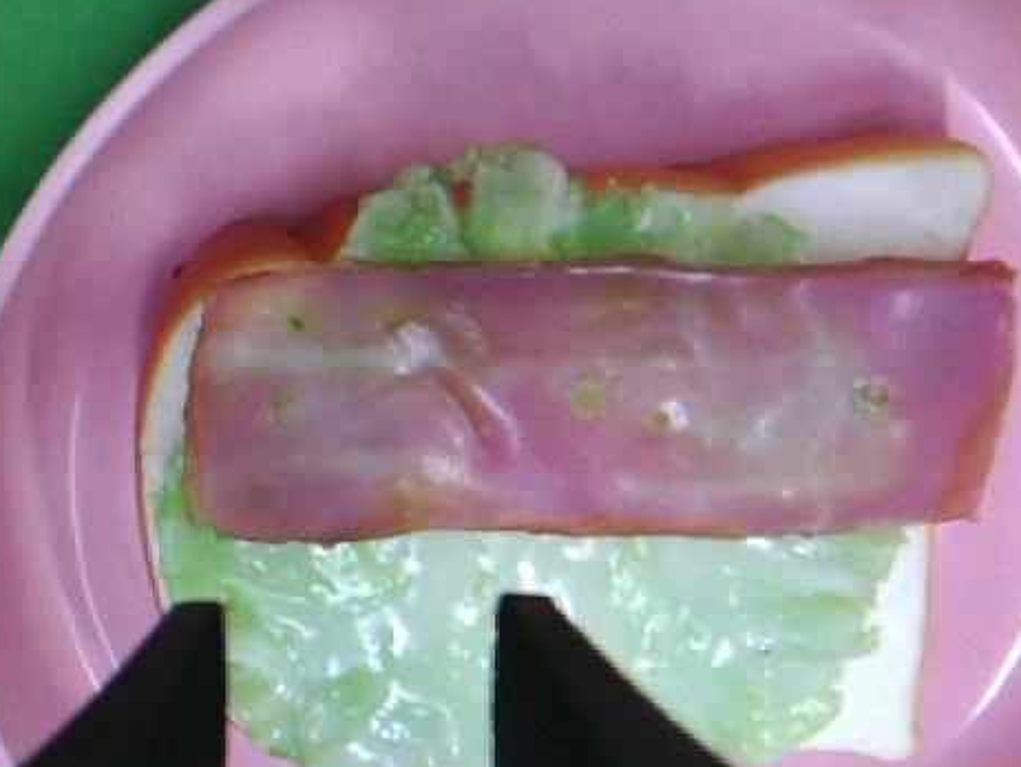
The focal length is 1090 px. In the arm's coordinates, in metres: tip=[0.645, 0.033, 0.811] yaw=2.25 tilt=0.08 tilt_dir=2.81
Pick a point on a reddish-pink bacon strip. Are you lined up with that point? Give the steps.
Reddish-pink bacon strip: at (630, 394)
Spot straight below the gripper: (329, 510)
Gap right in the picture ≈ 0.044 m
Gap up in the picture ≈ 0.019 m
Picture right, in the arm's axes = (cos(yaw), sin(yaw)) = (cos(2.25), sin(2.25)) = (-0.628, 0.778)
Picture up, in the arm's axes = (-sin(yaw), cos(yaw)) = (-0.778, -0.628)
Move = gap right · picture right + gap up · picture up = 0.044 · (-0.628, 0.778) + 0.019 · (-0.778, -0.628) = (-0.042, 0.022) m
Goal = tip + move = (0.645, 0.033) + (-0.042, 0.022) = (0.603, 0.055) m
Length of the move = √((-0.042)² + 0.022²) = 0.047 m
Lined up (within 0.02 m)? 0.047 ≥ 0.02, so no
